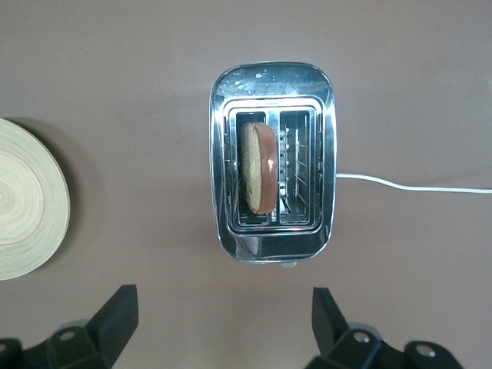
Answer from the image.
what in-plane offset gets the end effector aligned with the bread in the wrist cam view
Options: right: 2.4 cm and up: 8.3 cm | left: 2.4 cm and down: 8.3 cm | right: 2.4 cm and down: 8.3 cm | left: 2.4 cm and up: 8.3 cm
right: 2.4 cm and up: 8.3 cm
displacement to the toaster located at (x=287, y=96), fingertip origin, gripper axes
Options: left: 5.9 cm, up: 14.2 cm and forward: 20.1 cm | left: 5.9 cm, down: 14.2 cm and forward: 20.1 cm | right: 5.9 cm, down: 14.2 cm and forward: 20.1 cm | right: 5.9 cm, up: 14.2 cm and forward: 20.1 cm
right: 5.9 cm, up: 14.2 cm and forward: 20.1 cm
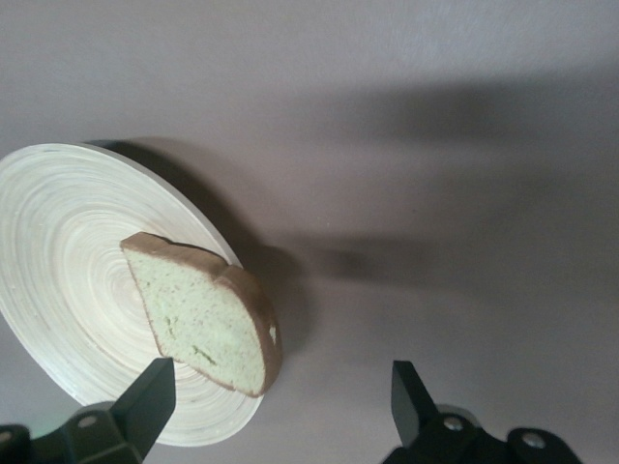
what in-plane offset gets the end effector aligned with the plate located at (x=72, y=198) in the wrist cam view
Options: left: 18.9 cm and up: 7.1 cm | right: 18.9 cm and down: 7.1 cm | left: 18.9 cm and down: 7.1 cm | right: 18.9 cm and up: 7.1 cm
left: 18.9 cm and up: 7.1 cm
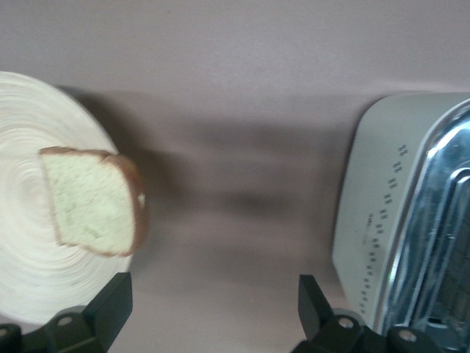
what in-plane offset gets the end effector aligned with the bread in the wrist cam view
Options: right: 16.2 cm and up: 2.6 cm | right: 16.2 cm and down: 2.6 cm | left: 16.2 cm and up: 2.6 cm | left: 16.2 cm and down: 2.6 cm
left: 16.2 cm and up: 2.6 cm
